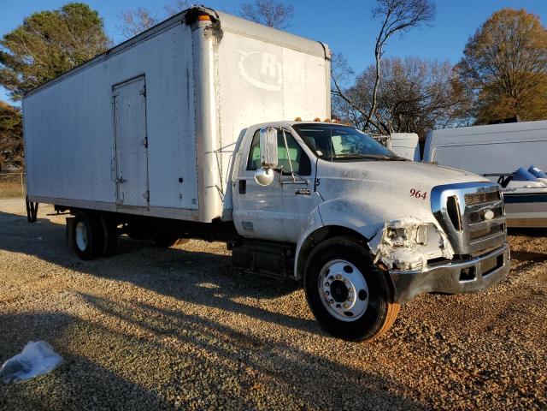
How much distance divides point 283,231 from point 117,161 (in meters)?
3.61

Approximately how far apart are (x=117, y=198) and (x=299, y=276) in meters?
4.01

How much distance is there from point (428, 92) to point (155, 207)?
27.3 meters

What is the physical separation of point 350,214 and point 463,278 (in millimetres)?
1155

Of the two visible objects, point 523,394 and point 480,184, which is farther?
point 480,184

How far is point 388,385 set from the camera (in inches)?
132

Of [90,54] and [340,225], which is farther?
[90,54]

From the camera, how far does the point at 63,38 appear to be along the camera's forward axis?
3316 centimetres

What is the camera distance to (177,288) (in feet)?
20.3

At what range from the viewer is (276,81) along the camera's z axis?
6.20 meters

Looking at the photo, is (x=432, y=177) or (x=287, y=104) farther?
(x=287, y=104)

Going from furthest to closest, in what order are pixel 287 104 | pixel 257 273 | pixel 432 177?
pixel 287 104 > pixel 257 273 > pixel 432 177

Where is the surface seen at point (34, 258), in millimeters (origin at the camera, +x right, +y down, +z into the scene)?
(-4749, 1045, 8727)

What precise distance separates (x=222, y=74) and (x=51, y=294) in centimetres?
378

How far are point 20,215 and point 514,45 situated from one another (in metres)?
35.7

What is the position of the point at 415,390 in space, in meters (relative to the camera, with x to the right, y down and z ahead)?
(1.06, 1.38, 3.27)

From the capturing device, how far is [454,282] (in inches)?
153

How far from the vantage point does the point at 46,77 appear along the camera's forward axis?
103ft

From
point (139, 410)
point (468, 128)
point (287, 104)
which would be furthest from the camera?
point (468, 128)

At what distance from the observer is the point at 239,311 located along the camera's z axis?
5.15 m

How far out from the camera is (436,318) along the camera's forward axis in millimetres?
4746

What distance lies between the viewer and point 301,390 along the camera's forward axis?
10.9 feet

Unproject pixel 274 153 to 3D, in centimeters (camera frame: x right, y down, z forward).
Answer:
(1, -56, 477)
